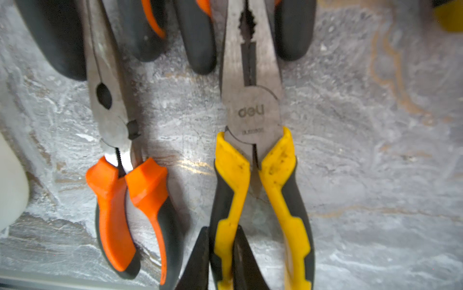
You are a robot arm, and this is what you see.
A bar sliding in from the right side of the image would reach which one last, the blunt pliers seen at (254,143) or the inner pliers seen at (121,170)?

The inner pliers

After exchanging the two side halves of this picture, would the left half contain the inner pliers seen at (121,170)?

No

